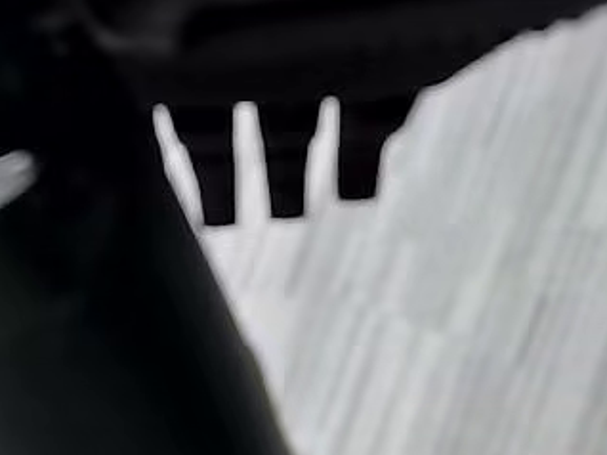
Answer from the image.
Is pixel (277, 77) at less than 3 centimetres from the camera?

no

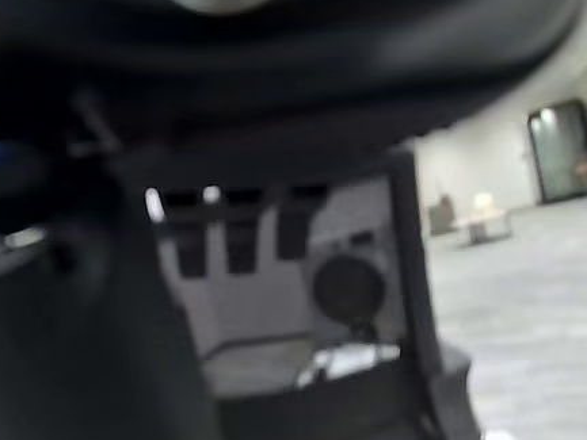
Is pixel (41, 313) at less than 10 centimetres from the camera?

yes

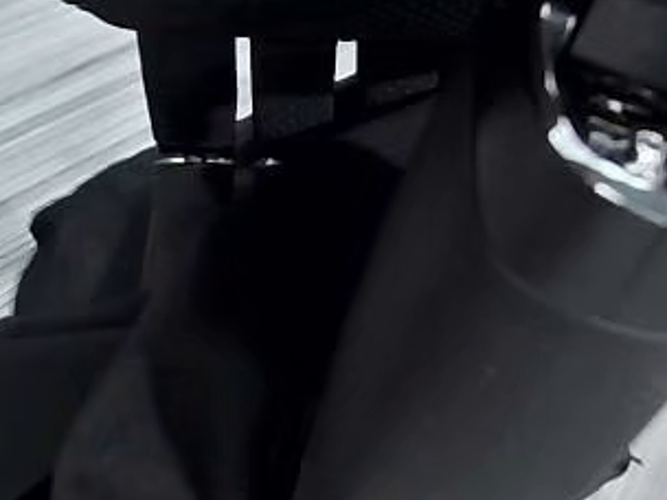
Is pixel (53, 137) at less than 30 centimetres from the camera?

no

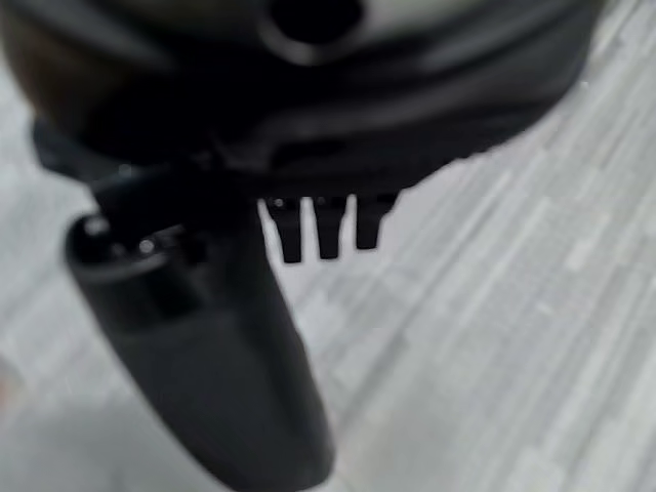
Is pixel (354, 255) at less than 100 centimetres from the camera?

yes

